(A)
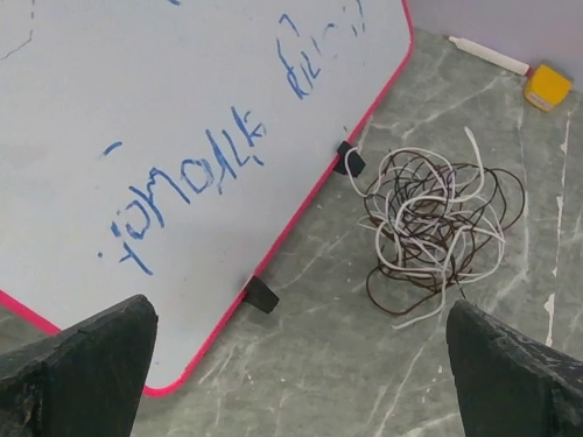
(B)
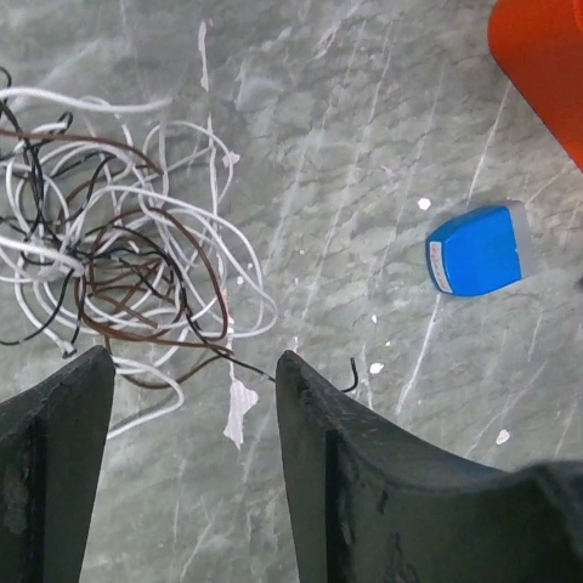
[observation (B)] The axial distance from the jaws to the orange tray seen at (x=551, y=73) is 6.9 inches.
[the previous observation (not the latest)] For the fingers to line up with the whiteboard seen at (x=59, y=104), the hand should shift 5.1 inches left.
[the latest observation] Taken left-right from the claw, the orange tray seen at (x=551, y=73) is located 6.9 inches right.
